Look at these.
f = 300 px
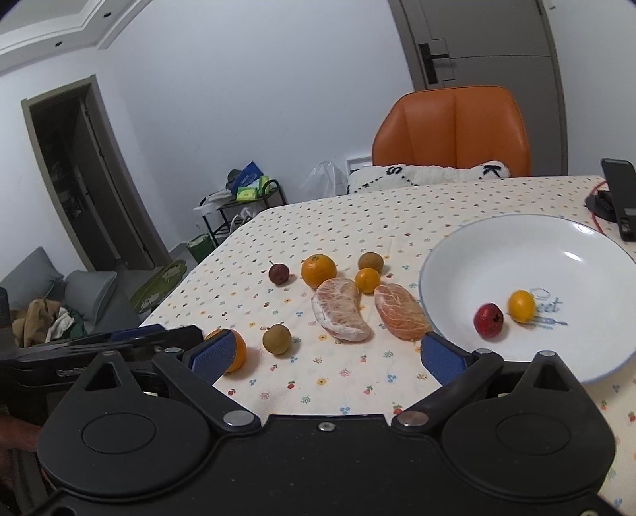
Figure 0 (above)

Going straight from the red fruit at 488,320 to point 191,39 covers 2.383 m.
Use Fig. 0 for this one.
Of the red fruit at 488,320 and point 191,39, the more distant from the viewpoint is point 191,39.
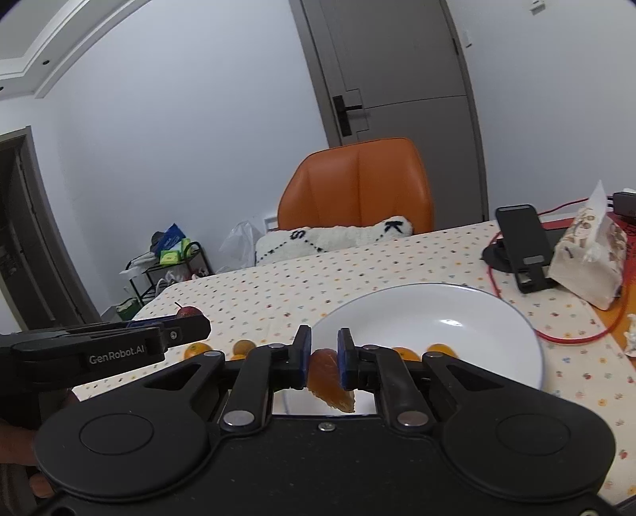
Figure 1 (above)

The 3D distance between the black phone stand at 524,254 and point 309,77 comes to 1.560 m.
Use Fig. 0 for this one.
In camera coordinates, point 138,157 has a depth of 2.266 m.
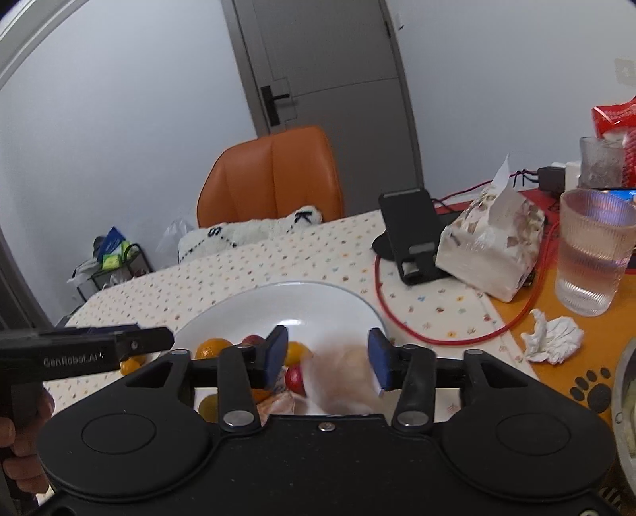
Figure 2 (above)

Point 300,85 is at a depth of 1.407 m.
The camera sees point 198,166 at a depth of 1.572 m.
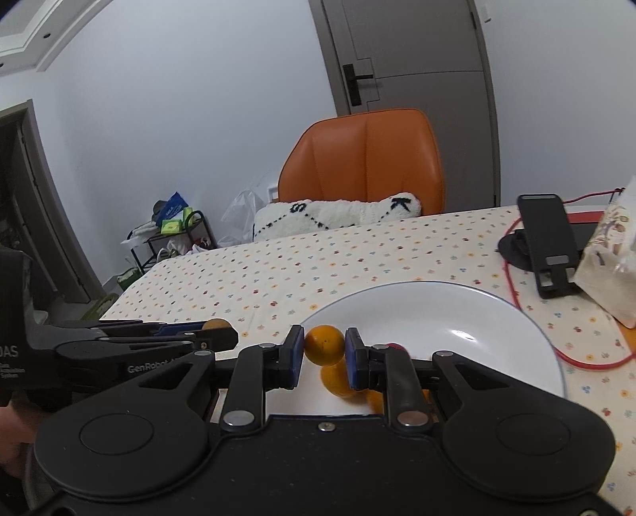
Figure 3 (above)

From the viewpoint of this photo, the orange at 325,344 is 0.132 m away.
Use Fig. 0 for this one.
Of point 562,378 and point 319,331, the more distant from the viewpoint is point 319,331.
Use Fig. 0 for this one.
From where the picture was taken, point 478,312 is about 0.200 m away.
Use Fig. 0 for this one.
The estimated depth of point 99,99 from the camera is 1.765 m.
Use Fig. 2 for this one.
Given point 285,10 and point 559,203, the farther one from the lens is point 285,10.
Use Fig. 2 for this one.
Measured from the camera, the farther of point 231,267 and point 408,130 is point 408,130.
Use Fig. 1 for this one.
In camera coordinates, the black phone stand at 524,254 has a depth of 0.303 m.
